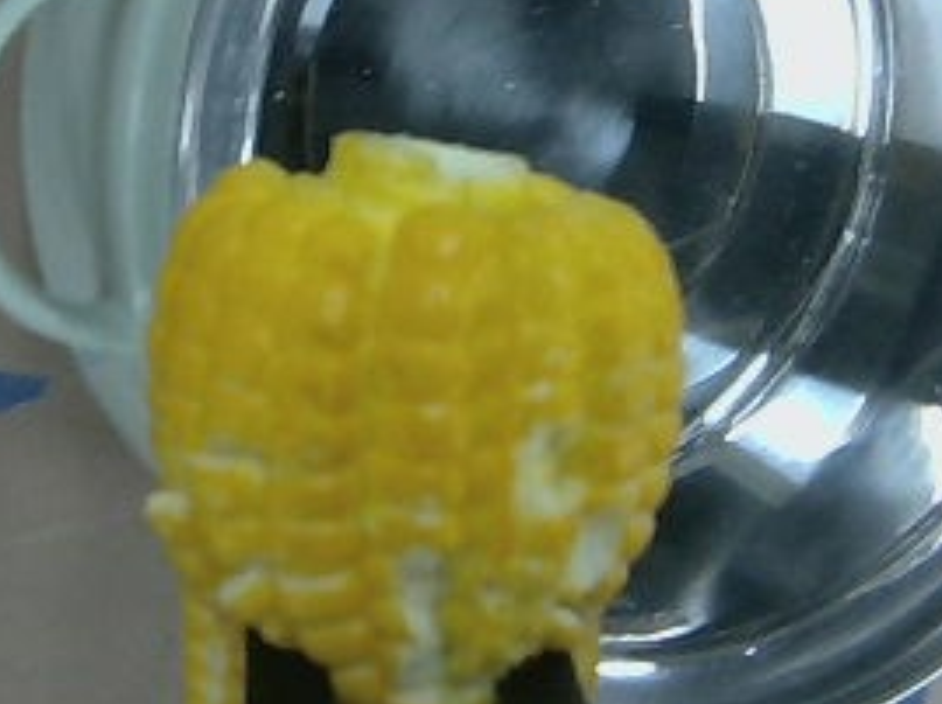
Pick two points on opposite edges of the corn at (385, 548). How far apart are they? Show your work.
Actual size ≈ 4.0 cm
Edges: (165, 544), (634, 553)
Size in the image = √((634 - 165)² + (553 - 544)²) = 469 px
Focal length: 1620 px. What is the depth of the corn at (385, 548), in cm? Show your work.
Distance from the camera = focal length · actual size / size in the image = 1620 · 4.0 / 469 = 13.8 cm
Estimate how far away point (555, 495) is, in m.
0.13
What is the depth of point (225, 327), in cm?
13.4
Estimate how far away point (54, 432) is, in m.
0.41
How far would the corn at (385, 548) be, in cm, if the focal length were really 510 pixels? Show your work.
Distance from the camera = focal length · actual size / size in the image = 510 · 4.0 / 469 = 4.3 cm
